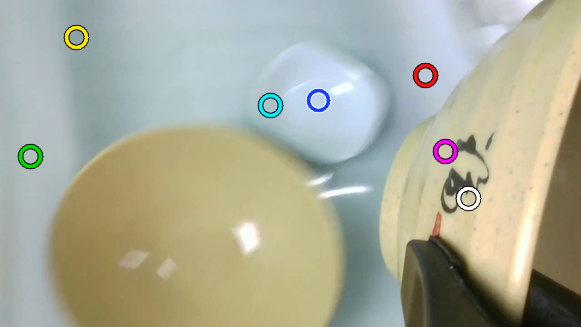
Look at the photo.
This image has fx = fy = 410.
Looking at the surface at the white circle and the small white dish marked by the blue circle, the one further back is the small white dish marked by the blue circle.
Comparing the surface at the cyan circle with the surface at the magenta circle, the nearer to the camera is the surface at the magenta circle.
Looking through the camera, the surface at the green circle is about 16.1 in away.
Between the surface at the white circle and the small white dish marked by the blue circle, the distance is 14.4 in.
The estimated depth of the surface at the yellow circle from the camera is 17.9 in.
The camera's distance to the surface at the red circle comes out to 19.1 in.
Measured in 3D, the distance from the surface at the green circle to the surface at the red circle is 17.1 in.
